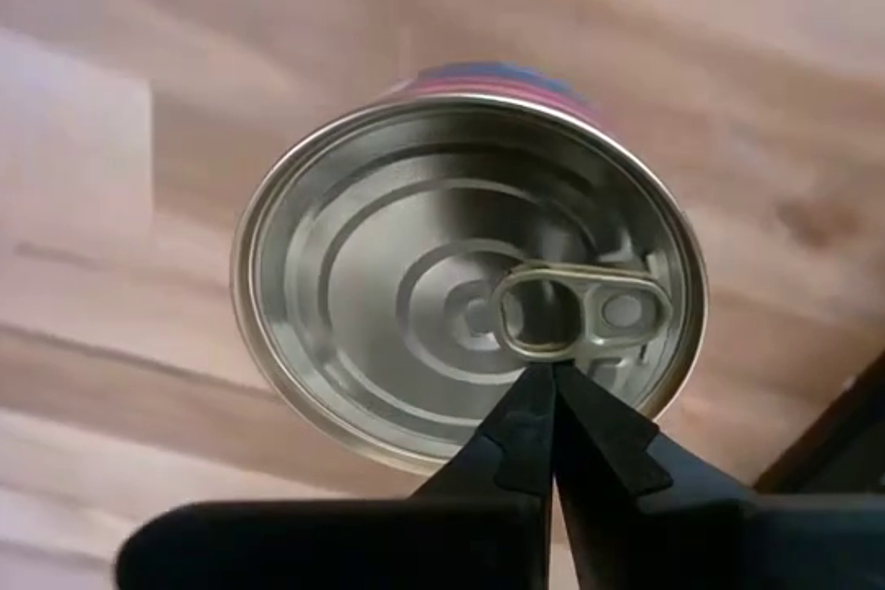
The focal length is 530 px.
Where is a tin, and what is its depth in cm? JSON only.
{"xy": [469, 179], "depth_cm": 10.6}
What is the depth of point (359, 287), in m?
0.12
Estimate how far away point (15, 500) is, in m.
0.21
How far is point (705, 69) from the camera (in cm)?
11.1
